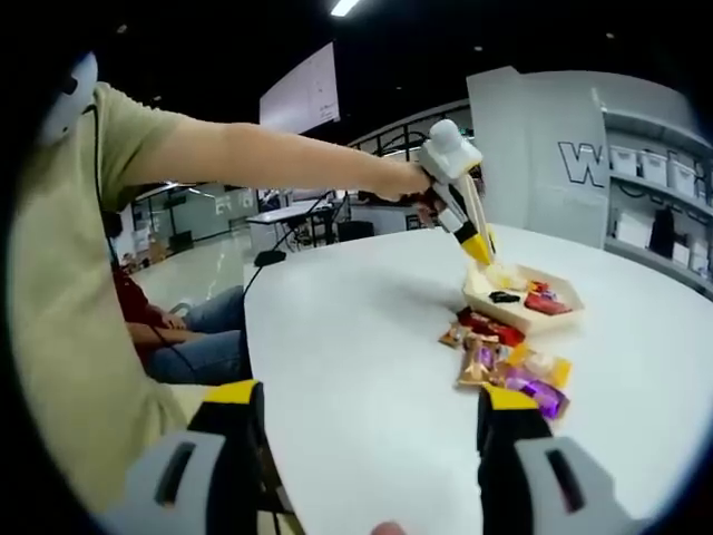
<question>Tell me if the surface at column 465, row 405 is beyond 40 centimetres from the camera.</question>
<answer>Nope</answer>
<question>What is the depth value of the red wrapper at pixel column 545, row 302? Don't use digits.</question>
<answer>Twenty-seven centimetres</answer>
<question>Need the farther of the black packet at pixel column 505, row 298 and the surface at column 420, row 114 from the camera.</question>
<answer>The surface at column 420, row 114</answer>
<question>In this picture, how far from the camera is the surface at column 194, row 386? Don't use digits.</question>
<answer>Twenty-eight centimetres</answer>
<question>Can you tell if the surface at column 468, row 185 is more than 19 centimetres away from the camera?</question>
<answer>Yep</answer>
